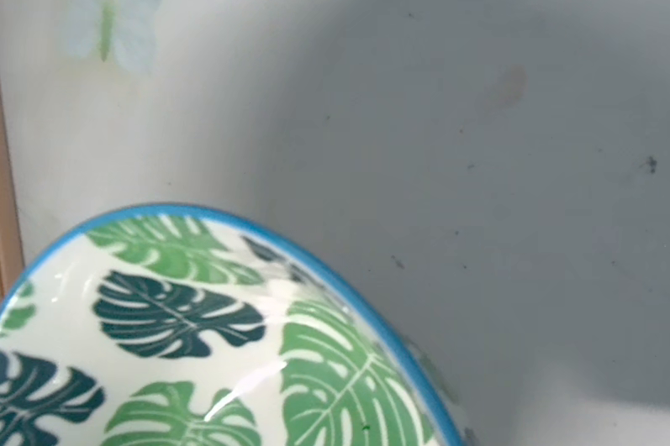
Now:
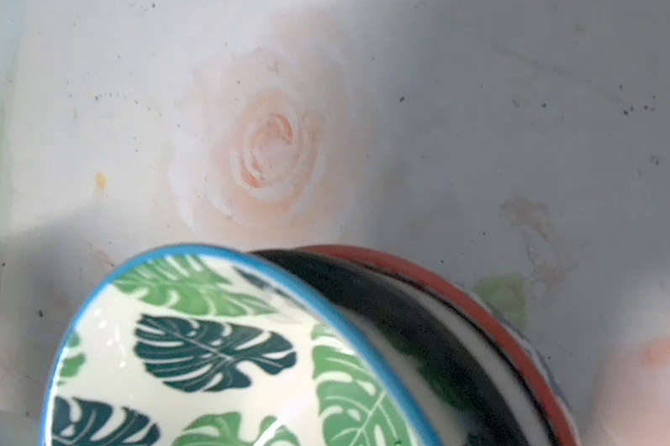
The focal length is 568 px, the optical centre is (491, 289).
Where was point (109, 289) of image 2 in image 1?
moved
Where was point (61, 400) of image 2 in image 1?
moved
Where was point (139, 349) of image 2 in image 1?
moved
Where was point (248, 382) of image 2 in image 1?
moved
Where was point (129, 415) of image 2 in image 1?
moved
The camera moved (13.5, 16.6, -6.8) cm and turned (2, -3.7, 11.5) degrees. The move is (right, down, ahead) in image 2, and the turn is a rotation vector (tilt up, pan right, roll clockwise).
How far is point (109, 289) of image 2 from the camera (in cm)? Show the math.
Same point in image 1: it moved, so can't triangulate
Depth ≈ 11.6 cm
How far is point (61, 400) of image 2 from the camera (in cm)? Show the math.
Same point in image 1: it moved, so can't triangulate
Depth ≈ 12.4 cm
